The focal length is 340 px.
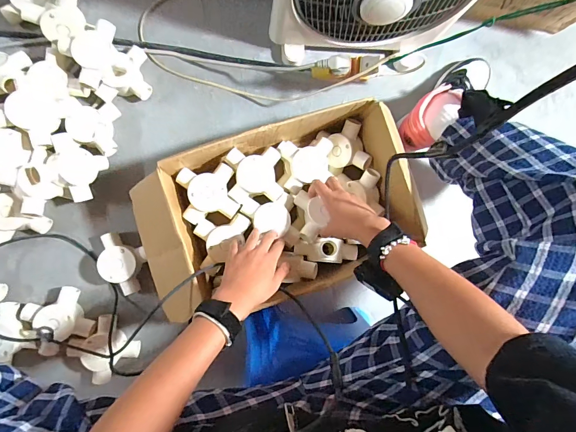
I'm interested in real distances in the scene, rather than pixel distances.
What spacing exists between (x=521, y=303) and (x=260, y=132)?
41.6 centimetres

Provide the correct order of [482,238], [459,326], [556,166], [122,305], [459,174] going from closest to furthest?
1. [459,326]
2. [556,166]
3. [482,238]
4. [459,174]
5. [122,305]

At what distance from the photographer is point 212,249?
0.570 m

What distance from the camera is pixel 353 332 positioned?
0.590 meters

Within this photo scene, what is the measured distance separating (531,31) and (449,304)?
2.476 feet

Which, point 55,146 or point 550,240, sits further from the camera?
point 55,146

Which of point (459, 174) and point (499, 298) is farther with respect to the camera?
point (459, 174)

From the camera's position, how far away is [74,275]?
0.622 m

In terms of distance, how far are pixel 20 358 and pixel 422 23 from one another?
0.927 metres

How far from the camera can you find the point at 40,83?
0.559 m

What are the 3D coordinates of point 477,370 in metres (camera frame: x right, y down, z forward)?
(0.180, 0.147, 0.321)

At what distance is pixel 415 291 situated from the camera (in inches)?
15.62

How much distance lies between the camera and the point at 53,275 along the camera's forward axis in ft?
2.031

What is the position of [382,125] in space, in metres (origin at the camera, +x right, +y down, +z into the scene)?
(0.157, -0.152, 0.565)

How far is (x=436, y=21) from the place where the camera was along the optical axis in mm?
602

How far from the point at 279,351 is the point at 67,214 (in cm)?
45.5

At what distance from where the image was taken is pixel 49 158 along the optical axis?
1.885 feet

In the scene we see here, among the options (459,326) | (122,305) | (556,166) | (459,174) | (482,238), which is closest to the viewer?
(459,326)

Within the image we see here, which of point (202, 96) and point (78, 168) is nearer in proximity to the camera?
point (78, 168)

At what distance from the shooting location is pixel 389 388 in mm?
377

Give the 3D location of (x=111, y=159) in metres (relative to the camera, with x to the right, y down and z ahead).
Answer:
(-0.324, -0.105, 0.620)

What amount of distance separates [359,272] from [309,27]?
441 mm

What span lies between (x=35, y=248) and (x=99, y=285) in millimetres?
128
